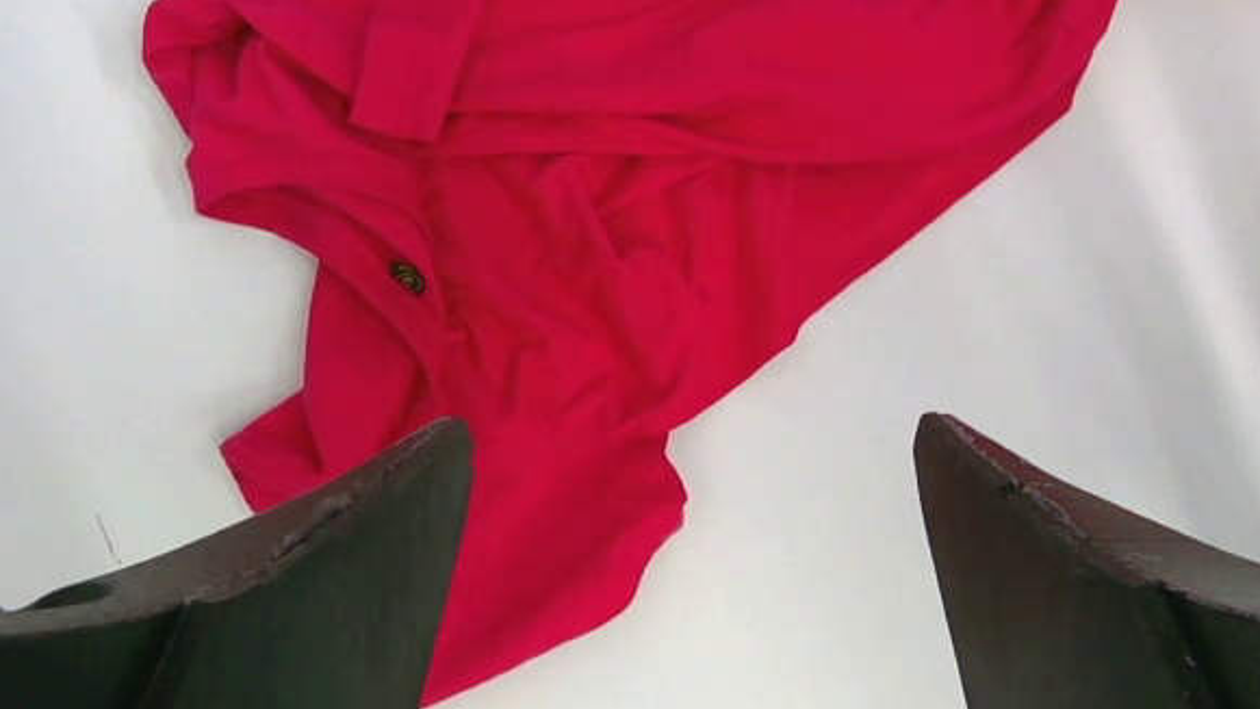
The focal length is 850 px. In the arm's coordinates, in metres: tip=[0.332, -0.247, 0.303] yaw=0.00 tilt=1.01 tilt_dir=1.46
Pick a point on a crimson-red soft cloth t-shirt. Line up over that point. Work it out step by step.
Crimson-red soft cloth t-shirt: at (575, 155)
Where the gripper would land: (599, 437)
Error right in the picture ≈ -0.014 m
Error up in the picture ≈ 0.142 m
Picture right, in the arm's axes = (cos(yaw), sin(yaw)) = (cos(0.00), sin(0.00)) = (1.000, 0.000)
Picture up, in the arm's axes = (-sin(yaw), cos(yaw)) = (0.000, 1.000)
Move = error right × picture right + error up × picture up = -0.014 × (1.000, 0.000) + 0.142 × (0.000, 1.000) = (-0.014, 0.142) m
Goal = tip + move = (0.332, -0.247) + (-0.014, 0.142) = (0.318, -0.105) m
Length of the move = √((-0.014)² + 0.142²) = 0.143 m
Lined up to begin with (within 0.02 m)? 0.143 ≥ 0.02, so no
